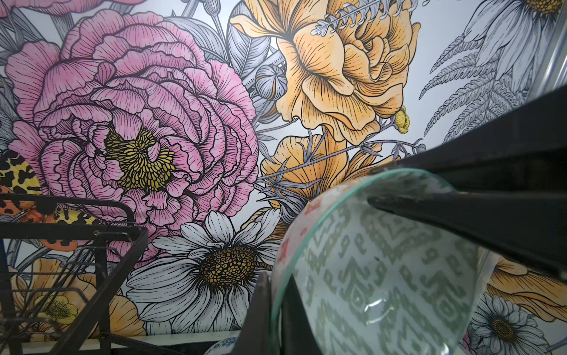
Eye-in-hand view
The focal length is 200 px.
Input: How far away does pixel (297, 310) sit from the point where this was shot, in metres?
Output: Estimated at 0.071 m.
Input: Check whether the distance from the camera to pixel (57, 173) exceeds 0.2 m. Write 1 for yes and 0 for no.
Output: 1
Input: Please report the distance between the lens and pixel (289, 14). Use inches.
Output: Its depth is about 11.8 in.
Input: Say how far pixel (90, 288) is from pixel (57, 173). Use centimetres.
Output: About 18.9 cm.
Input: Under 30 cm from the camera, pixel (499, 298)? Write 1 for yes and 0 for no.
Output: 0
